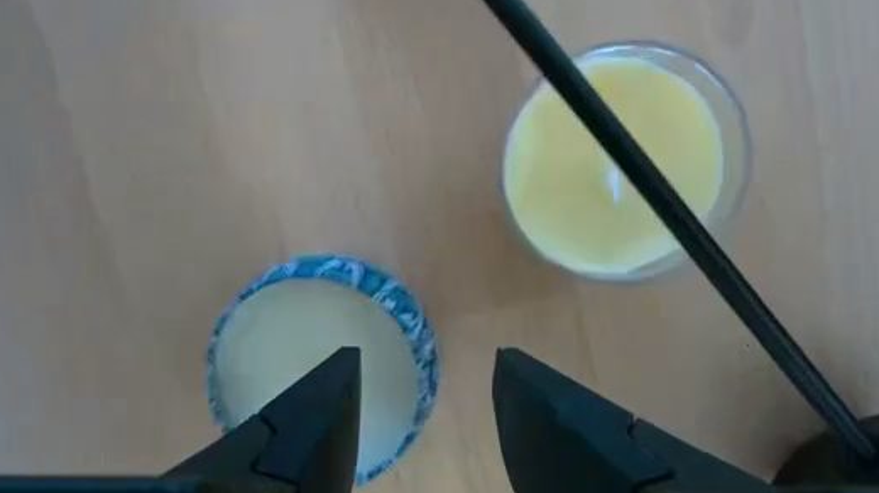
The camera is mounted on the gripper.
left or right for the yellow candle located at (x=573, y=186)
Answer:
Right
in my own camera frame should I move up or down so I'm pointing straight at the yellow candle located at (x=573, y=186)
Answer:
Up
What's the along-axis gap between the gripper tips and the blue-rimmed candle located at (x=281, y=336)? No need to be exact.
Answer:
About 0.03m
What is the remaining forward travel for the fingers to reach the yellow candle located at (x=573, y=186)? No need to be exact.
Answer:
About 0.02m
The blue-rimmed candle located at (x=281, y=336), left of the hand or right of it?
Answer:
Left
